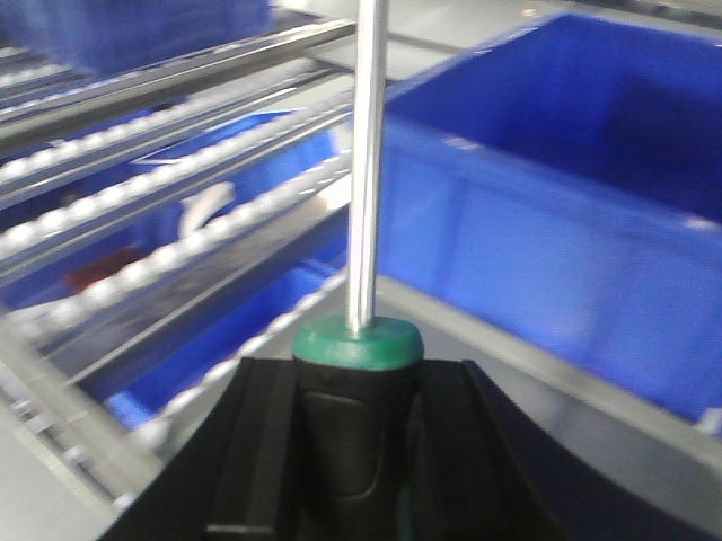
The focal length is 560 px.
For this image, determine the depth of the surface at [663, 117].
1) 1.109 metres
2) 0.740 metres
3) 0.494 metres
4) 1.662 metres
2
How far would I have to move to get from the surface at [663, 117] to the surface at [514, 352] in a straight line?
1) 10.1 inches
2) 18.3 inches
2
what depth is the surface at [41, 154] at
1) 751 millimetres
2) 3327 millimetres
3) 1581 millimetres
1
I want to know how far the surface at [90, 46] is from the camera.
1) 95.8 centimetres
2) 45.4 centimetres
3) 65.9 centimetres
1
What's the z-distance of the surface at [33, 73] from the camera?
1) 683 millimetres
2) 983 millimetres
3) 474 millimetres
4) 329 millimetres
2
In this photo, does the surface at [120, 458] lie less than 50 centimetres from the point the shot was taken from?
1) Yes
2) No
1
